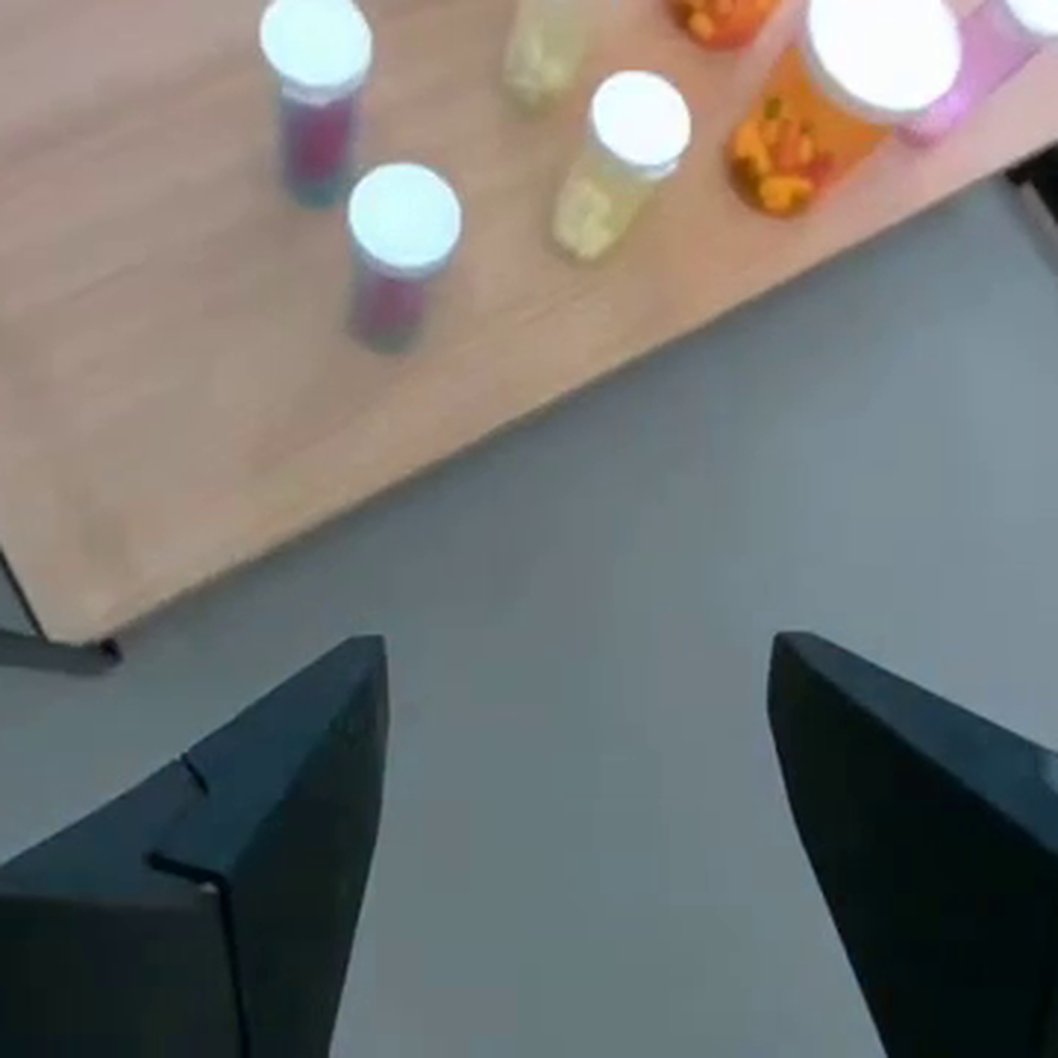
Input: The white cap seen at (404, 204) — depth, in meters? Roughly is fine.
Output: About 0.22 meters.
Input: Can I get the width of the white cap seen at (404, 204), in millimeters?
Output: About 26 millimeters.
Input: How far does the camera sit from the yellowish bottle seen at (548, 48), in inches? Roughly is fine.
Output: About 11 inches.
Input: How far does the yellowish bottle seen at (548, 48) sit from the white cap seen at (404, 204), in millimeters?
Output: About 90 millimeters.
